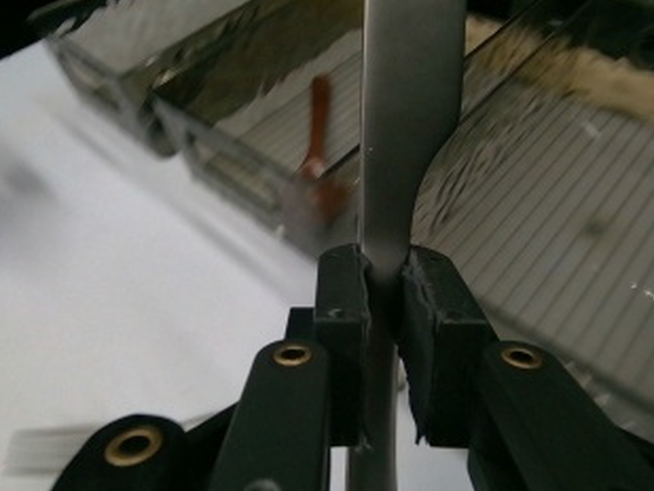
Input: Distance between the knife @ [409, 111] and the spot at [60, 155] please
Output: ~398 millimetres
Input: Figure out the depth difference between the spot at [5, 68] and the closer knife @ [409, 111]
Output: ~418 millimetres
Input: I need to know: is the spot at [43, 229] nearer the camera than the spot at [373, 176] is? (yes/no)
Output: no
Input: Range to the spot at [134, 384]?
Output: ~256 millimetres
Input: Please determine whether the spot at [60, 155] is closer to the camera than the spot at [189, 267]. (yes/no)
Output: no
